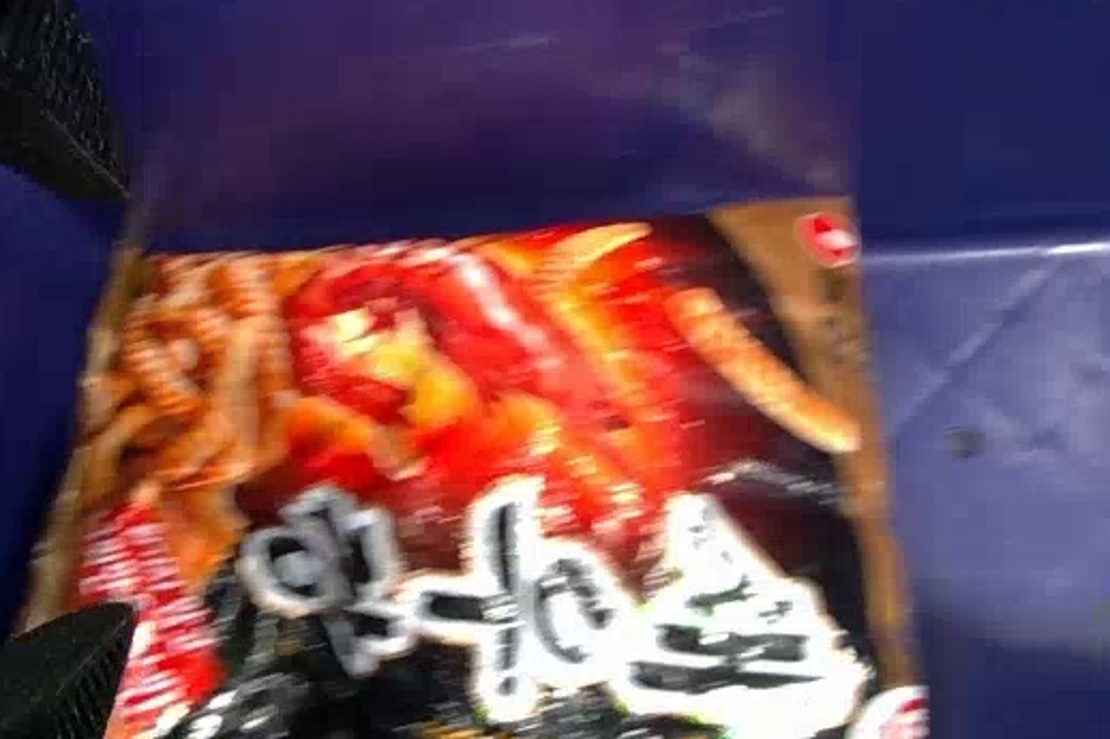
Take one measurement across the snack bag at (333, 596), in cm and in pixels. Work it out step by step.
Physical span ≈ 19.5 cm
Opposite edges: (28, 620), (894, 553)
Span in the image = √((894 - 28)² + (620 - 553)²) = 869 px
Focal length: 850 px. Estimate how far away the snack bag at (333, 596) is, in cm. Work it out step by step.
Distance = focal length × physical span / span in the image = 850 × 19.5 / 869 = 19.1 cm
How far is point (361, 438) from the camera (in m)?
0.19
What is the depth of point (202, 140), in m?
0.21
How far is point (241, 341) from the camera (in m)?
0.21
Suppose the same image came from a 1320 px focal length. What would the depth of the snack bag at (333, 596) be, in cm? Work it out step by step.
Distance = focal length × physical span / span in the image = 1320 × 19.5 / 869 = 29.6 cm
